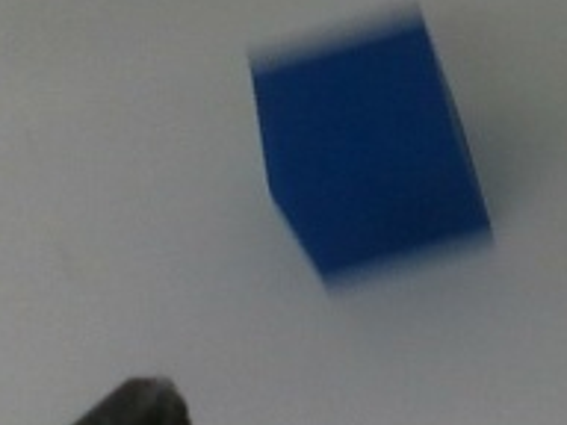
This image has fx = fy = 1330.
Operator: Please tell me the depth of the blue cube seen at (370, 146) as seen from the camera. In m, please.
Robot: Around 0.342 m
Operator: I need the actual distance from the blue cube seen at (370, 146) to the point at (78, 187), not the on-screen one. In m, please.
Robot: Around 0.127 m
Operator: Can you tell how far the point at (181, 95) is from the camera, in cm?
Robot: Around 44.5 cm
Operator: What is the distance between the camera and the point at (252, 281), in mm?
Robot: Around 394 mm
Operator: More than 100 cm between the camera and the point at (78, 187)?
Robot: No
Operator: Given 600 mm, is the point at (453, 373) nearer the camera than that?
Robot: Yes
